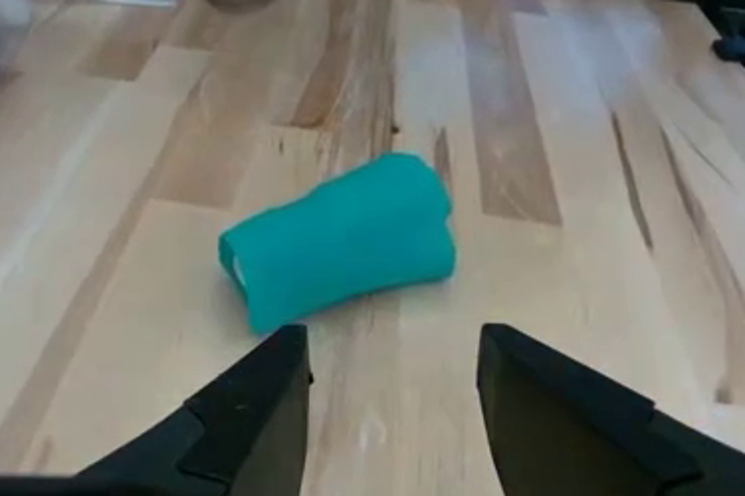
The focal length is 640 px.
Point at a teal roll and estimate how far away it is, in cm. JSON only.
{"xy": [359, 239], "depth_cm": 29.1}
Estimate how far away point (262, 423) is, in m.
0.071
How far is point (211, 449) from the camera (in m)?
0.065
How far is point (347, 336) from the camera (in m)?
0.296
